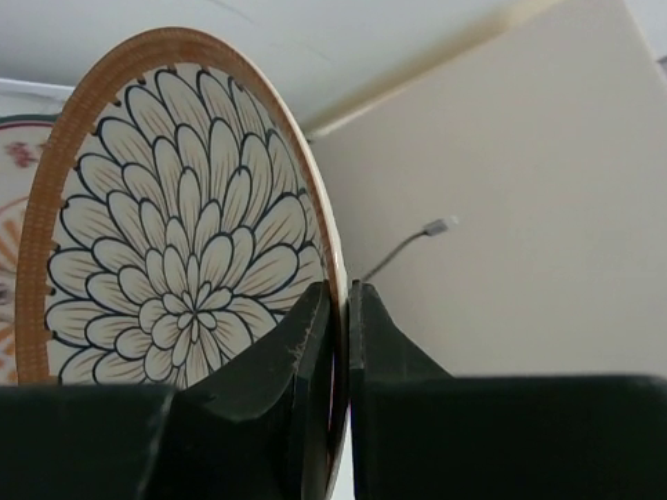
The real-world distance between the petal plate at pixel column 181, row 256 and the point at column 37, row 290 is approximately 7.6 centimetres.
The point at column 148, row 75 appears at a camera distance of 20.2 centimetres.
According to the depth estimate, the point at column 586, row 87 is 77.6 centimetres from the camera.
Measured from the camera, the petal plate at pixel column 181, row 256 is 21.0 centimetres away.
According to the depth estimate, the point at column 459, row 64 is 85.9 centimetres from the camera.
